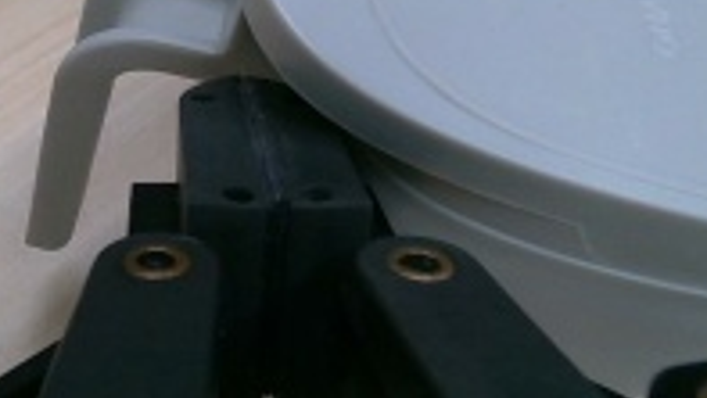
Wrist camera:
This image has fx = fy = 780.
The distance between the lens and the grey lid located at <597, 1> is 9.7cm.
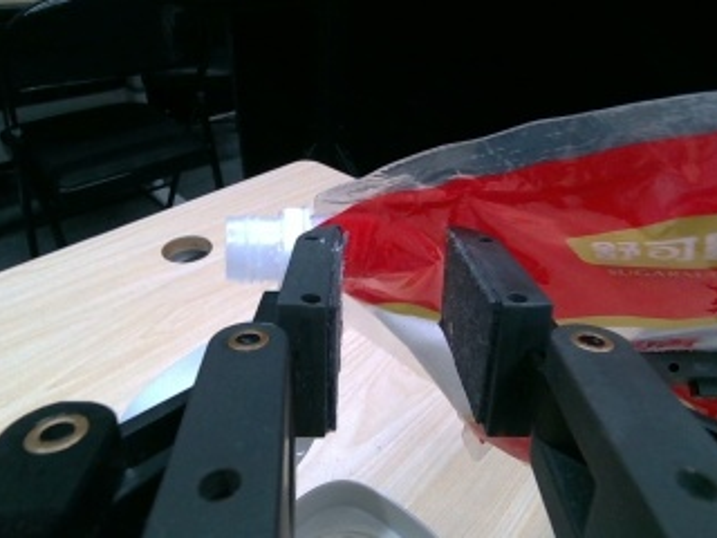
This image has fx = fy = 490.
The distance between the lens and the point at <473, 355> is 8.9cm.
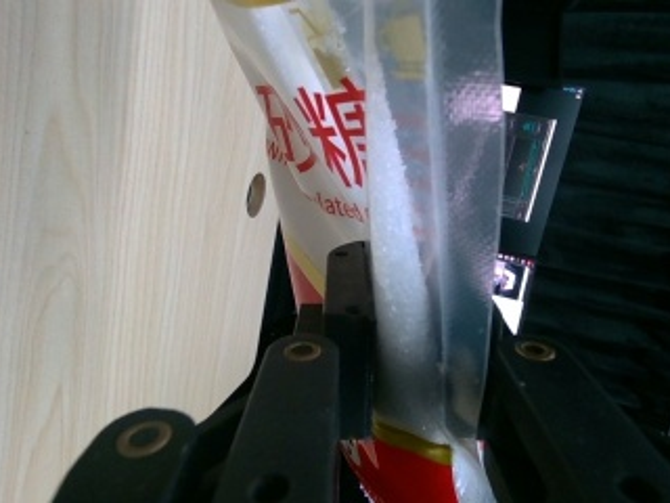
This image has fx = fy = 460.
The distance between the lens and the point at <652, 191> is 181.5cm.
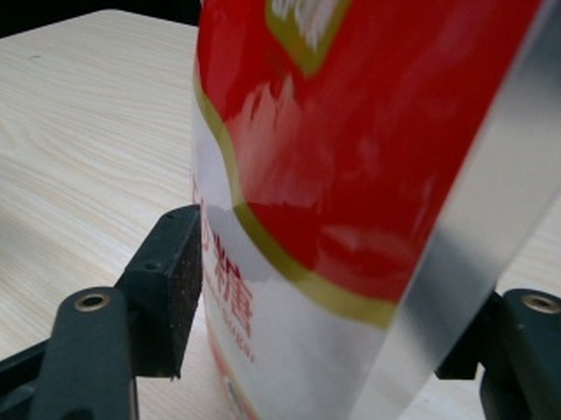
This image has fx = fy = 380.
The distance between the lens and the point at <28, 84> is 42.4cm.
